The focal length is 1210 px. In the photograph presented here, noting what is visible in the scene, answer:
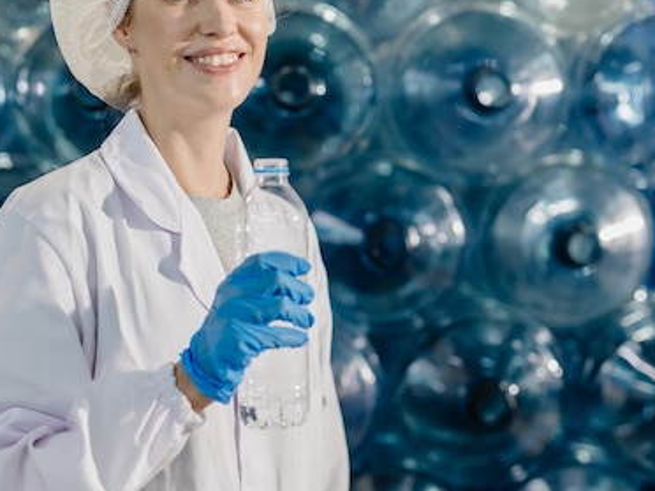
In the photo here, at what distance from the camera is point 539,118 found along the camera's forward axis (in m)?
2.63

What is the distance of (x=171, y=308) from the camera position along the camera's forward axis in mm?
1228

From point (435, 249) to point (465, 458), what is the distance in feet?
1.51

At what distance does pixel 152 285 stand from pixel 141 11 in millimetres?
303

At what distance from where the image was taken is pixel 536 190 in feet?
8.81

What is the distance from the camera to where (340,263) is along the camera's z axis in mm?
2562

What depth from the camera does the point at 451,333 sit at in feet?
8.66

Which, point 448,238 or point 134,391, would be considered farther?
point 448,238

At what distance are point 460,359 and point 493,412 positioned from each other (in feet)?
0.44

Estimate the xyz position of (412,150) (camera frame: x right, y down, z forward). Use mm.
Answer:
(190, -212, 2686)

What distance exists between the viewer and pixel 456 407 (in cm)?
257

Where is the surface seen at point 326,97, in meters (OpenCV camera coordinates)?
(0.00, -0.31, 2.51)

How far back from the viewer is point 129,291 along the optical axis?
1.21m

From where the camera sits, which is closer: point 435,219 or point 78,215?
point 78,215

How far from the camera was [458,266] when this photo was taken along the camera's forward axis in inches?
106

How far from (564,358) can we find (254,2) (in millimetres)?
1747

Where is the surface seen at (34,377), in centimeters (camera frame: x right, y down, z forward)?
(-27, 12, 113)

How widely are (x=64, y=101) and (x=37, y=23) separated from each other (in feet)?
0.78

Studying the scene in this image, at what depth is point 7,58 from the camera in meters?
2.71

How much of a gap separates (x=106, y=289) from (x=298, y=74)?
53.4 inches

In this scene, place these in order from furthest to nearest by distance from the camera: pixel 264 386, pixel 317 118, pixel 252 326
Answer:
1. pixel 317 118
2. pixel 264 386
3. pixel 252 326

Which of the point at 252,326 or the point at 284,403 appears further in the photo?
the point at 284,403

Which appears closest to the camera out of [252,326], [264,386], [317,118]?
[252,326]
